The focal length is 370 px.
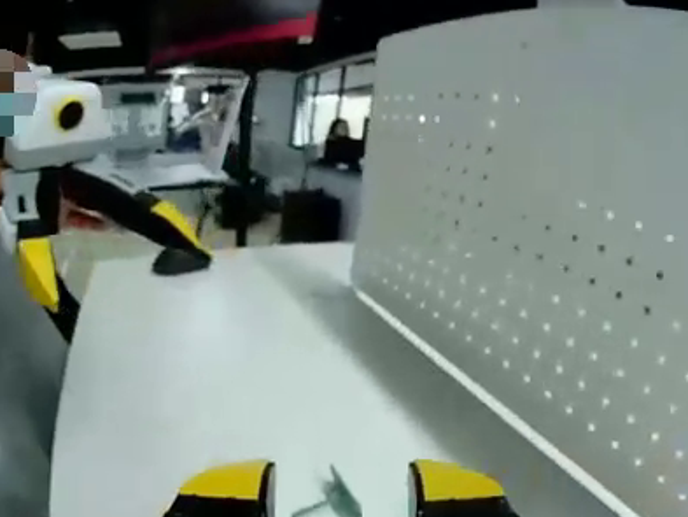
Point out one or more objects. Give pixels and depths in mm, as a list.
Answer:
- green hook [331,503]: 204 mm
- plate [650,260]: 186 mm

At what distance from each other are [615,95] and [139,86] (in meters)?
6.222

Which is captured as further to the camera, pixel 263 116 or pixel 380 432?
pixel 263 116

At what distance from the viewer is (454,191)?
1.171 feet

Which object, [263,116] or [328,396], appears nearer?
[328,396]

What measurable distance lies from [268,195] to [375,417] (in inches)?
170.92

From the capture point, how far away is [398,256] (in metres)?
0.445

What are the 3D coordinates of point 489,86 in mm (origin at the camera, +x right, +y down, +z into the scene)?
(134, -162, 301)

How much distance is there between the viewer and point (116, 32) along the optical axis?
3542 millimetres

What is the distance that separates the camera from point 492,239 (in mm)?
316

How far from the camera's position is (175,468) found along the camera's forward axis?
8.25 inches

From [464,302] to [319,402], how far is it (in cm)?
16.9

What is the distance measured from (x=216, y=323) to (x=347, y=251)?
37.0 centimetres

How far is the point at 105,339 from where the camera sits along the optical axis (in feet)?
1.129

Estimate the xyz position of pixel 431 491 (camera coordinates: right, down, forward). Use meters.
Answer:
(0.023, 0.060, 0.080)

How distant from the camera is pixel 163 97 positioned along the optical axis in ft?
15.892

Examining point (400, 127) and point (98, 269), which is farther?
point (98, 269)

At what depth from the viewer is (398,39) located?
1.349ft
